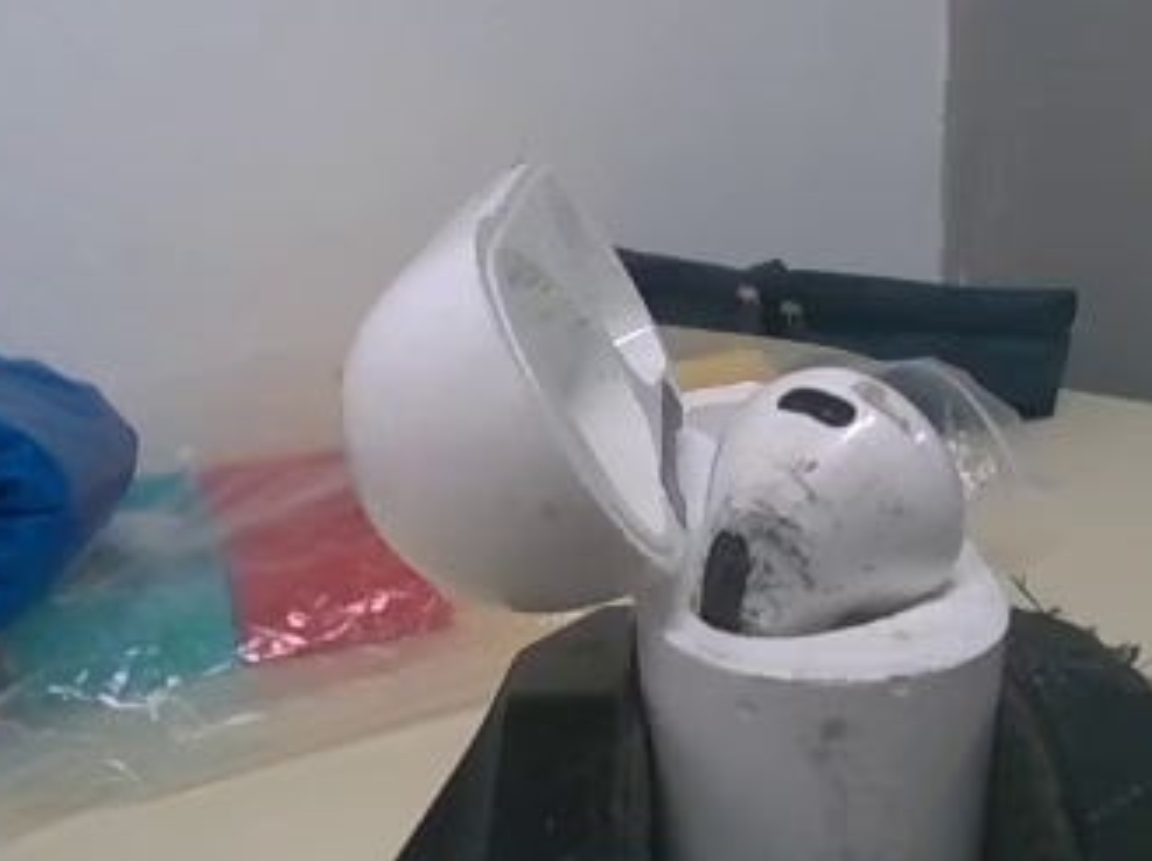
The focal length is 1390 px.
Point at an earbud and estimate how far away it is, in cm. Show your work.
Position in the image: (838, 502)
Edge pixels: (705, 502), (964, 502)
Span in the image = 964 - 705 = 259 px
Real span ~ 1.4 cm
Depth = focal length * real span / span in the image = 1390 * 1.4 / 259 = 7.5 cm
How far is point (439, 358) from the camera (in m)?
0.069
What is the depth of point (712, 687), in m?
0.070
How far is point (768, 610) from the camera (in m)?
0.072
